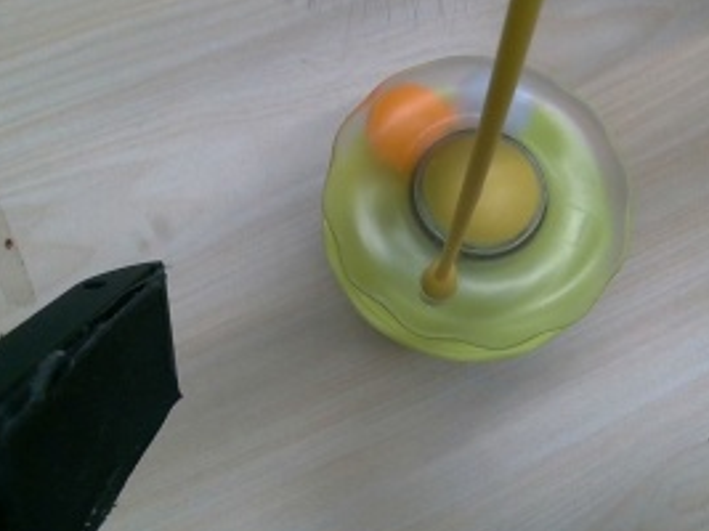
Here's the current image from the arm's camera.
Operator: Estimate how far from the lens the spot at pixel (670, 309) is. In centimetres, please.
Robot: The camera is 20.5cm from the spot at pixel (670, 309).
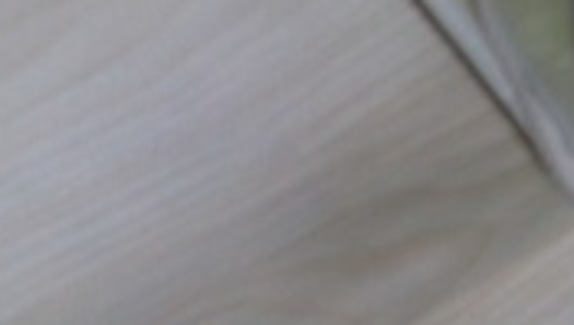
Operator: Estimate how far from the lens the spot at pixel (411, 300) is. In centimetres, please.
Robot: The camera is 23.6cm from the spot at pixel (411, 300).
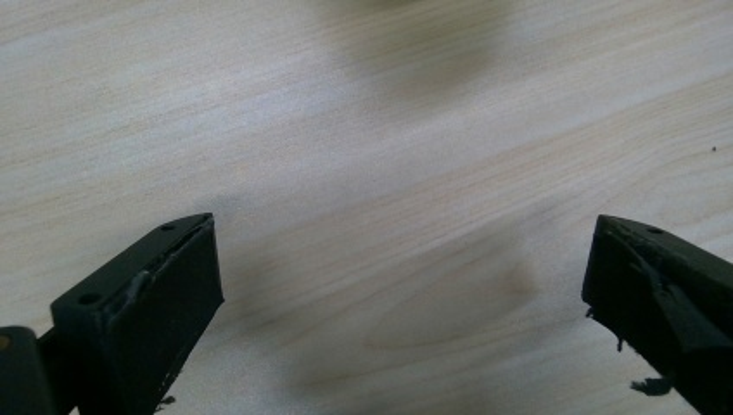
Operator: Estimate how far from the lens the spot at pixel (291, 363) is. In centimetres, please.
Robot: The camera is 10.6cm from the spot at pixel (291, 363).
